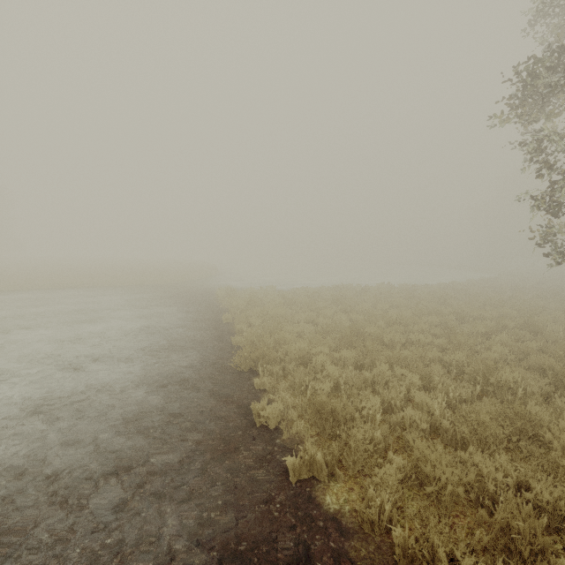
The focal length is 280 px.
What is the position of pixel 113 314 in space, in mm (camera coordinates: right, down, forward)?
(-7415, 1413, 12391)

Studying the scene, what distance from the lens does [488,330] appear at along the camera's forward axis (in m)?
8.98

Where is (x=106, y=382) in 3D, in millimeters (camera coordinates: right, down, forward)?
(-3892, 2214, 6242)

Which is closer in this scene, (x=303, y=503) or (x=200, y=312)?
(x=303, y=503)

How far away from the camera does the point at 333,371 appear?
5.80m

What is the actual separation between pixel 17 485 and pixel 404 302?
13.6m

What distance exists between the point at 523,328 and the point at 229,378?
9.90 meters

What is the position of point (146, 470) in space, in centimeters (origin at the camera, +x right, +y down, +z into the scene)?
(-182, 253, 379)

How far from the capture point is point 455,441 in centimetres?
429

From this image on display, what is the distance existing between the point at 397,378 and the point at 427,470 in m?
2.70

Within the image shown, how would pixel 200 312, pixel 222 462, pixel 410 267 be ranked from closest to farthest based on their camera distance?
pixel 222 462
pixel 200 312
pixel 410 267

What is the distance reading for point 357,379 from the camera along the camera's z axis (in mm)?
5469

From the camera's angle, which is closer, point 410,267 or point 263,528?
point 263,528

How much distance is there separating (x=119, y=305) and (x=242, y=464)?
1310cm

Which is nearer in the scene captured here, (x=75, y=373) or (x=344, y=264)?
(x=75, y=373)

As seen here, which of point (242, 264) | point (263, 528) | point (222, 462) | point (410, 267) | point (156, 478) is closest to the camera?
point (263, 528)

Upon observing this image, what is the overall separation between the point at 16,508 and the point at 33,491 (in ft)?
0.79

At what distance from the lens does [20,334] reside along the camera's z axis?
9617 millimetres

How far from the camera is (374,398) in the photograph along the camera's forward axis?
5.02 meters

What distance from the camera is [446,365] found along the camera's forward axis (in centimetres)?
693
